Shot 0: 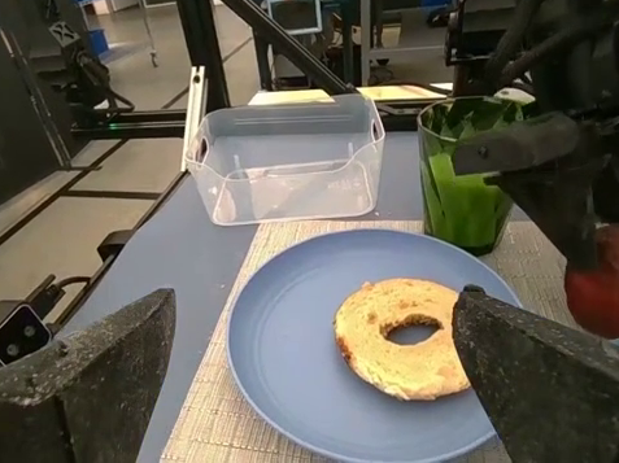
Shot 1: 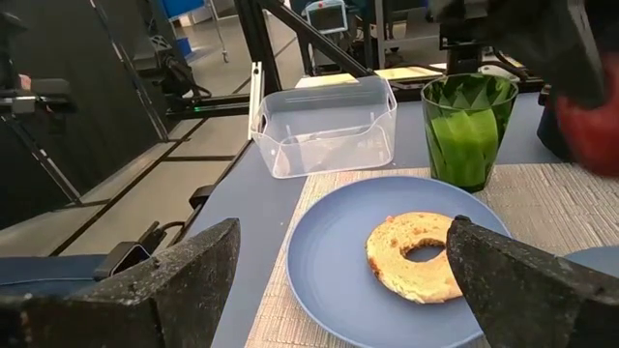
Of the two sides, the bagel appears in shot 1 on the right.
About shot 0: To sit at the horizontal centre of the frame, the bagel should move left.
